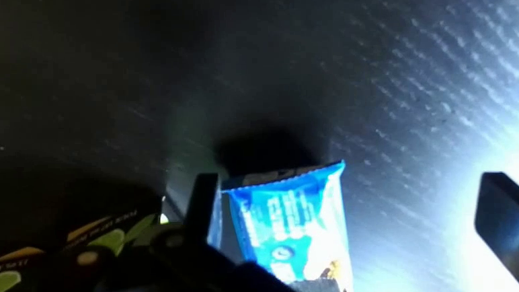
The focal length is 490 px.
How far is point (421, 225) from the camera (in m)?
0.218
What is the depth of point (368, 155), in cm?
19.3
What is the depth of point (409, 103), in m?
0.181
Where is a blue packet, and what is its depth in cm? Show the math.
Pixel: (286, 202)
Edges: (237, 236), (346, 229)
Apparent span = sqrt((346 - 237)^2 + (236 - 229)^2) = 109 px
Real span: about 4.4 cm
Depth = focal length * real span / apparent span = 490 * 4.4 / 109 = 19.8 cm
